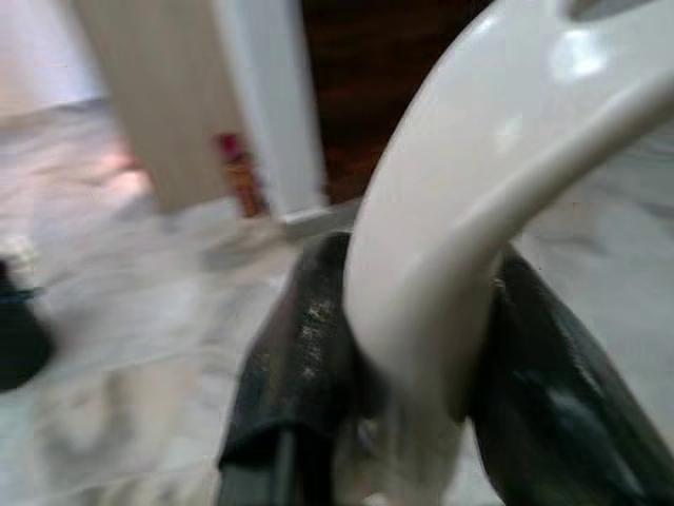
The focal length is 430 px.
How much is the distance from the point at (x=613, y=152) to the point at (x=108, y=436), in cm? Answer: roughly 108 centimeters
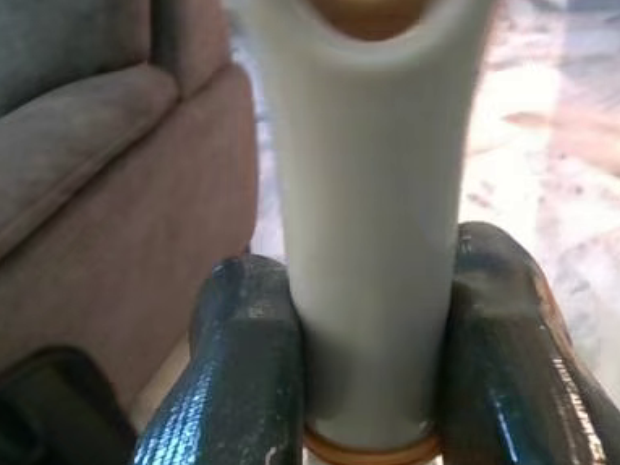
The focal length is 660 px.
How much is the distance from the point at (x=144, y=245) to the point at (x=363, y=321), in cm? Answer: roughly 89 centimeters
